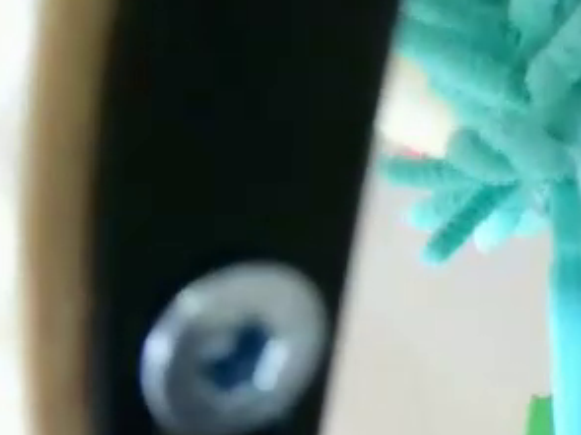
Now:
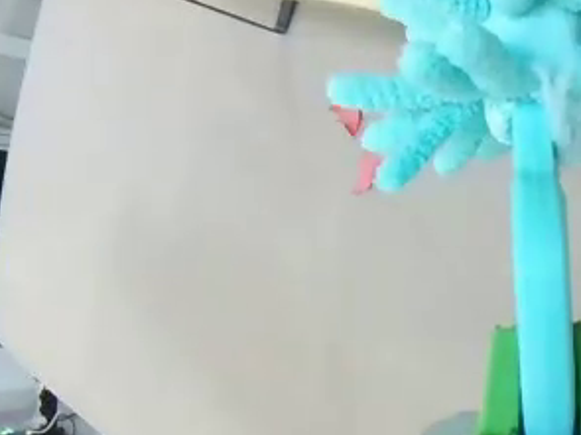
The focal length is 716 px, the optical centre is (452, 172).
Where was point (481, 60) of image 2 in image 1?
moved
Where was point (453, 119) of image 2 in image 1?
moved
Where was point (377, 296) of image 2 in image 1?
[404, 256]
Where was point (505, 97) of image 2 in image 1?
moved
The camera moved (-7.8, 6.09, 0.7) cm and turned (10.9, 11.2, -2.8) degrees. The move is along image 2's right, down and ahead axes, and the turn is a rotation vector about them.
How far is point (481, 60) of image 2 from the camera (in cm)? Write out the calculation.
In image 1: it moved, so can't triangulate
Depth ≈ 11.7 cm
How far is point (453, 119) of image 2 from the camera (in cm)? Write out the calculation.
In image 1: it moved, so can't triangulate
Depth ≈ 13.5 cm
